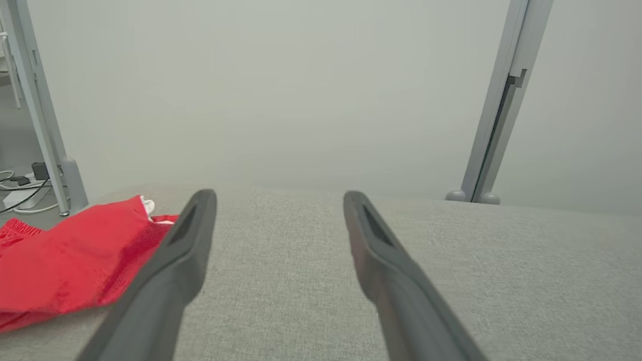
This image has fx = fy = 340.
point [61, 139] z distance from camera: 31.7 inches
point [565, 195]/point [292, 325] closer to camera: point [292, 325]
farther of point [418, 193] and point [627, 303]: point [418, 193]
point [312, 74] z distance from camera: 26.8 inches
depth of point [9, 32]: 26.8 inches
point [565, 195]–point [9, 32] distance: 51.0 inches
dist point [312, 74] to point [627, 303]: 22.6 inches
